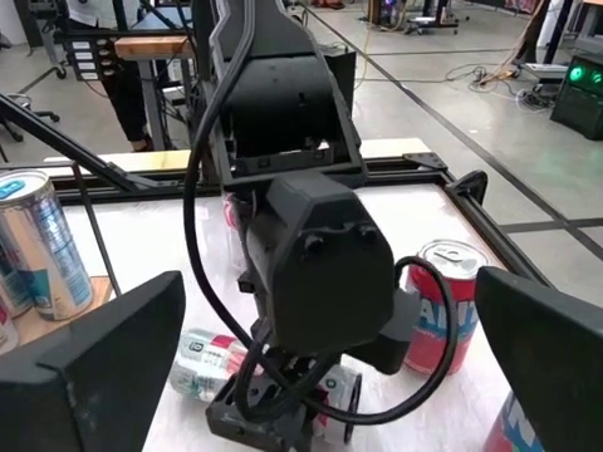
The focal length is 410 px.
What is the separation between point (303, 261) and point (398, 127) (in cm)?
289.3

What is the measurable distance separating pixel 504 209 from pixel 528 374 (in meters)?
2.177

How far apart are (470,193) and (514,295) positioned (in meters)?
0.582

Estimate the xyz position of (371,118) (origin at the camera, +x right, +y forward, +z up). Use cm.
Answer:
(50.7, 300.3, 78.3)

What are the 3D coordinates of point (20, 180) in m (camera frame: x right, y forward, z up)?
(-0.228, 0.322, 0.037)

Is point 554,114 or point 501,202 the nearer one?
point 501,202

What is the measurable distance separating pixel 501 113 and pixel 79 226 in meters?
3.258

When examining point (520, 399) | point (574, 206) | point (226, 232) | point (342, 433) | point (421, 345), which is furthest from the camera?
point (574, 206)

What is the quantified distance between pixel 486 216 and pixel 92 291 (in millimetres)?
500

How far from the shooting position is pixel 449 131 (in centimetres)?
285.2

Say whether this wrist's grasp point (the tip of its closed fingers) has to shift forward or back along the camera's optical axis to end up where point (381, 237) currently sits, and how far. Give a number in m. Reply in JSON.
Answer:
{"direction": "forward", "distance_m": 0.059}

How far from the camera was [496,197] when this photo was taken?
213.4 cm

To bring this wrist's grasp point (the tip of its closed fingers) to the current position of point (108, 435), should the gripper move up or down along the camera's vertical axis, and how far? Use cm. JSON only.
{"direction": "down", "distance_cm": 1.8}

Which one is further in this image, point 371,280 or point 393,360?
point 393,360

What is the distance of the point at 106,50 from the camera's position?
1.770 meters

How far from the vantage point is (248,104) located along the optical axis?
20.6cm

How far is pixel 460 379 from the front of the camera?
0.383 metres

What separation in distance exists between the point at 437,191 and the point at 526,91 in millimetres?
3384

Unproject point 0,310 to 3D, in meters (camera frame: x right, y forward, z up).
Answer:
(-0.247, 0.325, -0.070)

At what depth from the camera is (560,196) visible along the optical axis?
2.149m

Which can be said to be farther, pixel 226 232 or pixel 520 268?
pixel 226 232

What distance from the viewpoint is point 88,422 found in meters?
0.064

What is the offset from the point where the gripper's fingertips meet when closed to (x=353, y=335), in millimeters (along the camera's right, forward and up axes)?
(16, 70, -29)

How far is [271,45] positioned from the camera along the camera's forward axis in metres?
0.219

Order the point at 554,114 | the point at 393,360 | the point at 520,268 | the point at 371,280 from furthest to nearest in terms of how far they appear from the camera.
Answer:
the point at 554,114
the point at 520,268
the point at 393,360
the point at 371,280

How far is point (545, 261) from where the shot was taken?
5.633 ft

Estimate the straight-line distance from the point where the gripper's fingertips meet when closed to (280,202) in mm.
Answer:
80
